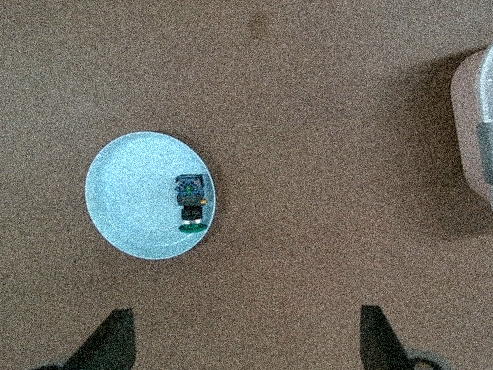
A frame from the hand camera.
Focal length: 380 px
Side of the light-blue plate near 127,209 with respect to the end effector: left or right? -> Left.
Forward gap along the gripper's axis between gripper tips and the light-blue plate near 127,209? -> 38.8 cm.
